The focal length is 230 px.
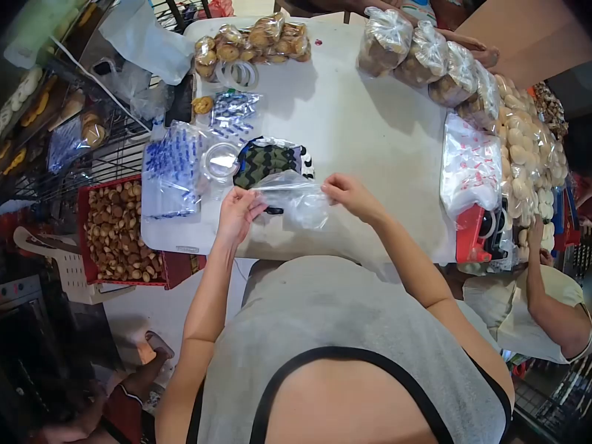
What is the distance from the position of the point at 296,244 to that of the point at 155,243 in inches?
13.91

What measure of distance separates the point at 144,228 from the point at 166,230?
0.228 feet

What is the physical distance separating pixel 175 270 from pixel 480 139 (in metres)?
1.171

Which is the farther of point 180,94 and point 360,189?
point 180,94

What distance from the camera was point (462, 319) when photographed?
0.834ft

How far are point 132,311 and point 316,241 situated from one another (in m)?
1.478

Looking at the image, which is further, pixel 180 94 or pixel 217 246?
pixel 180 94

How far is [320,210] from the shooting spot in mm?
415

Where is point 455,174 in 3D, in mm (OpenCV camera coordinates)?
(460, -139, 529)

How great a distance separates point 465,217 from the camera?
0.493 m

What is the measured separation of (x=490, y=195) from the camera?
1.358ft

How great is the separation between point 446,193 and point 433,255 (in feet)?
0.572

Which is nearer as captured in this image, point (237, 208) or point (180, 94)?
point (237, 208)

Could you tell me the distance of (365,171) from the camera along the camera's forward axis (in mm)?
538

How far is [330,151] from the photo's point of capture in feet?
1.764

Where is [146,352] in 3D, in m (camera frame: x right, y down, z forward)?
(-1.073, 0.931, 1.173)

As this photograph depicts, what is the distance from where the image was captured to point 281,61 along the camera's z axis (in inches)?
19.92

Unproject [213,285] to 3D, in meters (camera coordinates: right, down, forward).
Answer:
(-0.143, 0.109, 0.362)

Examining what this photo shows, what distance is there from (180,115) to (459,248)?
2.779 ft

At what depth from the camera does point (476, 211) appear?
465 mm

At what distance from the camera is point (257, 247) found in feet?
1.705
